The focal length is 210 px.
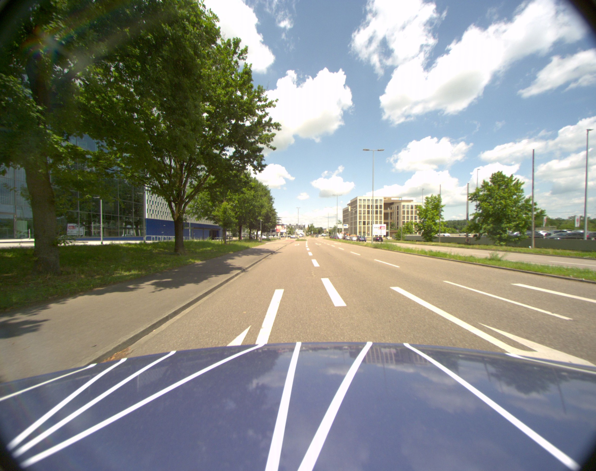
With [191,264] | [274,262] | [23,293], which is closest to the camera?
[23,293]

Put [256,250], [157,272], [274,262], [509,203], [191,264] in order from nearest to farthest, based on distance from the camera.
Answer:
[157,272] < [191,264] < [274,262] < [256,250] < [509,203]

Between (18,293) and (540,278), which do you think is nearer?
(18,293)

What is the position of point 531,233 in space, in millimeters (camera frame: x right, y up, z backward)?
(26945, 538, -24298)

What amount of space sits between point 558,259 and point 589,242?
16.2 metres

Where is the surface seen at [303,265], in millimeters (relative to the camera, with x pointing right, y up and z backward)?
(247, -1550, -11861)

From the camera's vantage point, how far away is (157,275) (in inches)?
323

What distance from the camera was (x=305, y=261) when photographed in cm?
1376

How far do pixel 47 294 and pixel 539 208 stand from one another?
4271 cm

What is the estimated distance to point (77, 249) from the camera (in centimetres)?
1175

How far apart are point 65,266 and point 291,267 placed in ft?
31.8

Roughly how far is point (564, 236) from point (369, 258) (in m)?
31.1

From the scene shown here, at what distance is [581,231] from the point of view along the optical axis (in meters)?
24.8

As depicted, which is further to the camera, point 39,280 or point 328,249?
point 328,249

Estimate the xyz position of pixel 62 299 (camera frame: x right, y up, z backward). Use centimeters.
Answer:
(-570, -149, -504)

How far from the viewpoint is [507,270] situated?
8.24m

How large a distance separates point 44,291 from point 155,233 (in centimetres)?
3547

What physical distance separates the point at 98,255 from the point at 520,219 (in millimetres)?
42452

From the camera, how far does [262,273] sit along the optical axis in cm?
952

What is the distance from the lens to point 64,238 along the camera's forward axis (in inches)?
270

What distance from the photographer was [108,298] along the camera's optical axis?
5.35m

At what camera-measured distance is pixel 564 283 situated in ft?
20.7

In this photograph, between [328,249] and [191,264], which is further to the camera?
[328,249]
